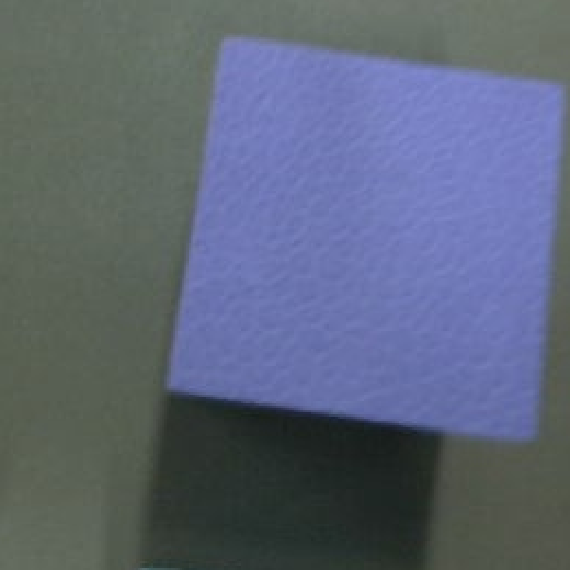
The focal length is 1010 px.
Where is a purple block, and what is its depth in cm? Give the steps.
Location: (367, 281)
Opposite edges: (350, 416), (400, 64)
Size in the image = √((400 - 350)² + (416 - 64)²) = 356 px
Actual size ≈ 6.1 cm
Distance = focal length · actual size / size in the image = 1010 · 6.1 / 356 = 17.3 cm
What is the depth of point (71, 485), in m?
0.222
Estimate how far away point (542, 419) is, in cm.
22.6
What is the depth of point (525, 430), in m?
0.167
